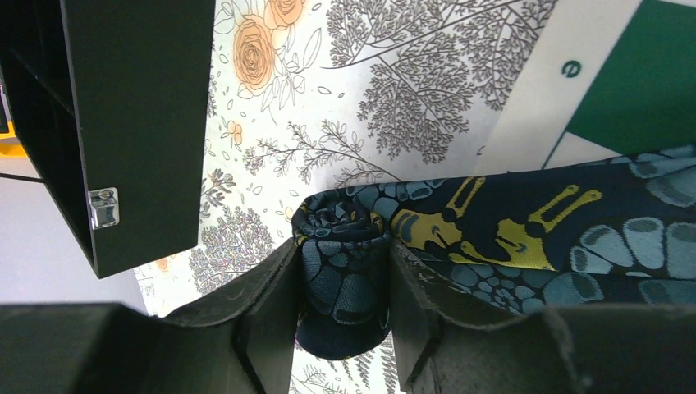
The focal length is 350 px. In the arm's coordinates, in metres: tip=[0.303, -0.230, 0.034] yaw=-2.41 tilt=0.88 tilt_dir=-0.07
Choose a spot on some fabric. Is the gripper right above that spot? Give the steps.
Fabric: pixel (569, 235)
Where the gripper would land: (378, 229)
Offset right in the picture ≈ 0.078 m
Offset up in the picture ≈ 0.020 m
Picture right, in the arm's axes = (cos(yaw), sin(yaw)) = (cos(-2.41), sin(-2.41)) = (-0.744, -0.668)
Picture up, in the arm's axes = (-sin(yaw), cos(yaw)) = (0.668, -0.744)
Move = offset right × picture right + offset up × picture up = 0.078 × (-0.744, -0.668) + 0.020 × (0.668, -0.744) = (-0.045, -0.067) m
New position = tip + move = (0.303, -0.230) + (-0.045, -0.067) = (0.258, -0.297) m
Length of the move = √((-0.045)² + (-0.067)²) = 0.081 m
Lined up (within 0.02 m)? 0.081 ≥ 0.02, so no
